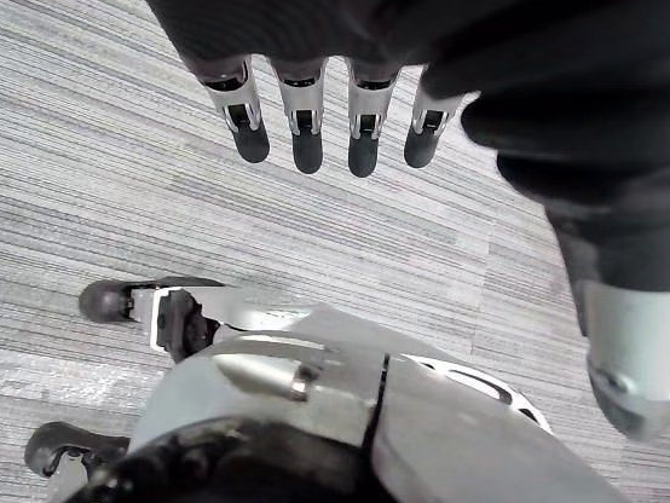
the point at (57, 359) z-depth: 20.1 inches.
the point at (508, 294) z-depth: 30.6 inches.
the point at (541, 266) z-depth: 32.3 inches.
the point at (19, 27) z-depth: 20.9 inches.
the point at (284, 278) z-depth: 24.3 inches.
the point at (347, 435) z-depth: 3.9 inches.
